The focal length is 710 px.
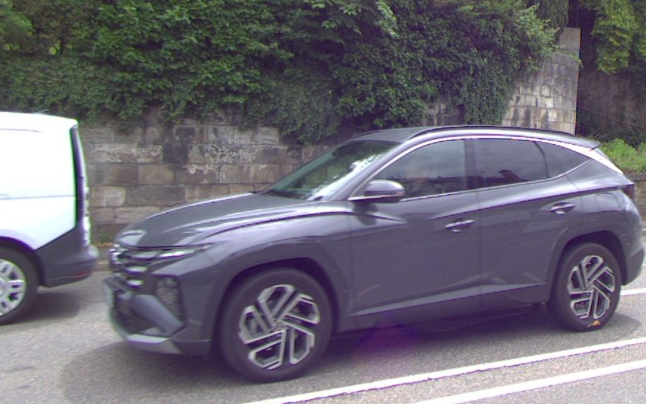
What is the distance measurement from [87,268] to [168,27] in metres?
5.01

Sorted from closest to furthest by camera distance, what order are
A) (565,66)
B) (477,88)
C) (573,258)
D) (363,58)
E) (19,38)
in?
(573,258)
(19,38)
(363,58)
(477,88)
(565,66)

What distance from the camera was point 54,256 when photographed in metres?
6.83

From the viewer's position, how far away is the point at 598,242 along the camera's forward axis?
571cm

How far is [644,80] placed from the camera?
2411 centimetres

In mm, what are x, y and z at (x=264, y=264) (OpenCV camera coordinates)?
(-377, 404, 5035)

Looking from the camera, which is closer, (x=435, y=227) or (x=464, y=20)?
(x=435, y=227)

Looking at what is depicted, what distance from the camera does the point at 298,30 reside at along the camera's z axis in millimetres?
11954

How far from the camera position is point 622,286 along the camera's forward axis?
19.3ft

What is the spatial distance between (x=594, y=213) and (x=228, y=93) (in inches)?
276

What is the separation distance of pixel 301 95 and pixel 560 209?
685cm

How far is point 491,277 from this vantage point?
210 inches

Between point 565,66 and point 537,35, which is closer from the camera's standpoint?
point 537,35

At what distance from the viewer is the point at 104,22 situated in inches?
422

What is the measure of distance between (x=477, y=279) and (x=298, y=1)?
732 cm

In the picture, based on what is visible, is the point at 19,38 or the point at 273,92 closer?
the point at 19,38

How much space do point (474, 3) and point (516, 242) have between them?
27.1 feet

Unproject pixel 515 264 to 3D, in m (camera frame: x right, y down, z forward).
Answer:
(1.50, 0.48, 5.46)

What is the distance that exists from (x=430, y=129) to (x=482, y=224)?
7.77 metres

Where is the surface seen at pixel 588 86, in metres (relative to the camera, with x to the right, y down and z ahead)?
(10.43, -4.34, 26.64)

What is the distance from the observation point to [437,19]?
12.3 m

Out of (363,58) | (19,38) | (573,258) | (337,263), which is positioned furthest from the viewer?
(363,58)

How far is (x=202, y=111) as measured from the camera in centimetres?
1144
